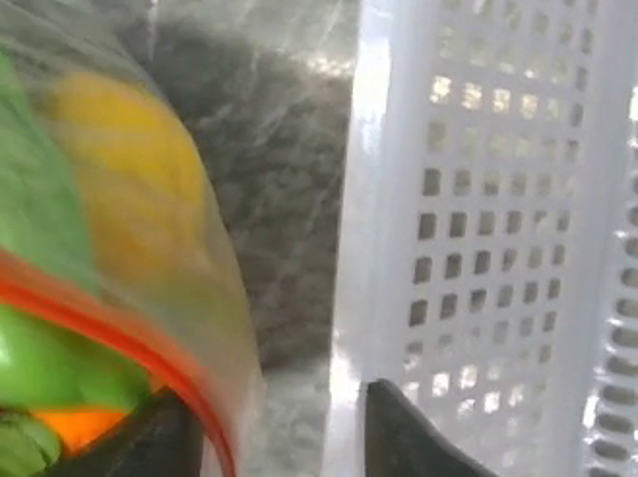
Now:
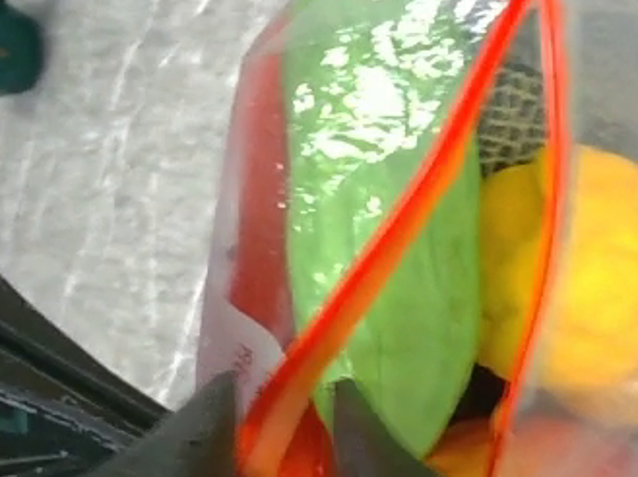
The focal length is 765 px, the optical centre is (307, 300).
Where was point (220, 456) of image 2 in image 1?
on the gripper
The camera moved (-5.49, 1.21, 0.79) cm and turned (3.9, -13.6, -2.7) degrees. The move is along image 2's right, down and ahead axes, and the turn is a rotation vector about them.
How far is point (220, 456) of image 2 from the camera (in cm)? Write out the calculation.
Same point in image 1: it moves with the camera, so can't triangulate
Depth by eye ≈ 13.0 cm
